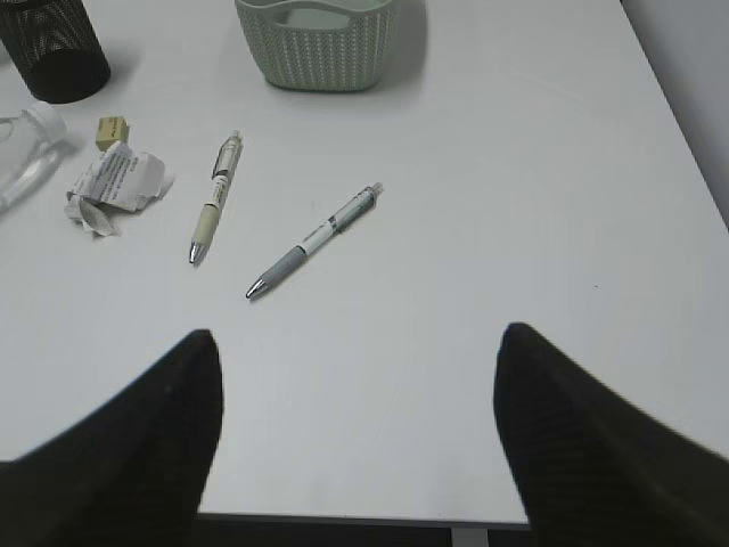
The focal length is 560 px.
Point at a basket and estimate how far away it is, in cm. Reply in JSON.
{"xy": [310, 45], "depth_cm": 48.4}
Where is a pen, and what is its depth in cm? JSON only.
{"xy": [362, 202], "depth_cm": 43.8}
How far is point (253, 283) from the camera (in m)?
0.401
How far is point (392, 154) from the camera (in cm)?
48.1
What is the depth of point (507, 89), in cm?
53.1
